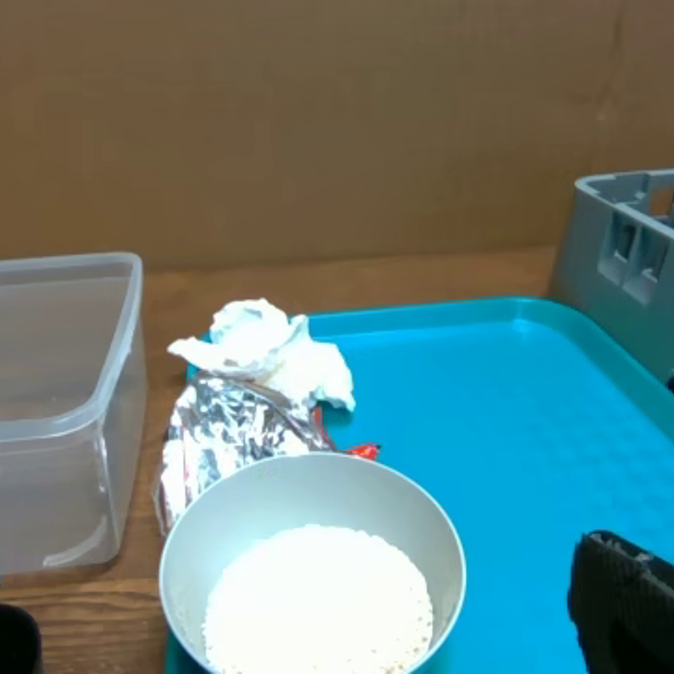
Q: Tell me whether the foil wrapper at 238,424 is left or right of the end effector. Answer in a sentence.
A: Pretty sure it's left.
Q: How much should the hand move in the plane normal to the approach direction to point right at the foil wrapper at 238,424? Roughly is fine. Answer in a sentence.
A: You'd move 2 centimetres to the left and 11 centimetres down.
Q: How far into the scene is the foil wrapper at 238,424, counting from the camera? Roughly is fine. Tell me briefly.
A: Estimated at 33 centimetres.
